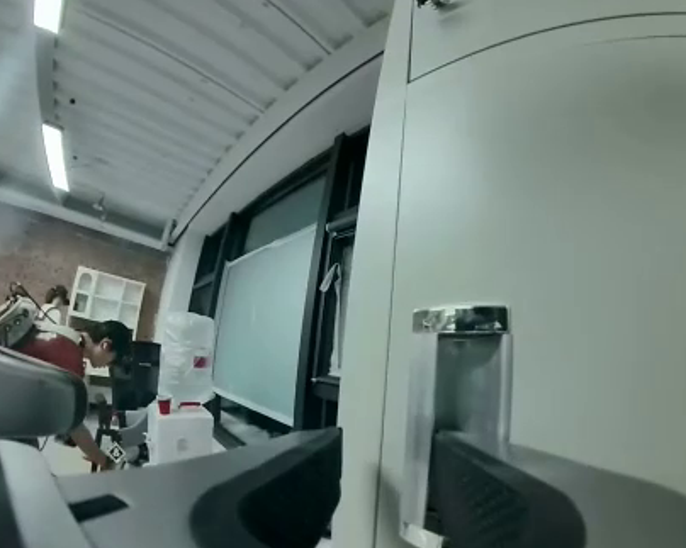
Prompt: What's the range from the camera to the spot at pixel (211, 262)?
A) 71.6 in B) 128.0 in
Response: B

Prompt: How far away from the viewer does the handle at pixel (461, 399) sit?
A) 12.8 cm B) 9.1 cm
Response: B

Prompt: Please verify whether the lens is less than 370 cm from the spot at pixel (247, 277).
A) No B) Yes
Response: B

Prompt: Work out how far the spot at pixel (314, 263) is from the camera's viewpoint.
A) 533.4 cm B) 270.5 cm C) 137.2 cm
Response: C

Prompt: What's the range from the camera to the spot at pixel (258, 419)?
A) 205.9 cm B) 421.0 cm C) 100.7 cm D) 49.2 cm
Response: A

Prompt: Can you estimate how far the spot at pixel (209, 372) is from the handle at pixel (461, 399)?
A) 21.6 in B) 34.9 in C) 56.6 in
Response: C

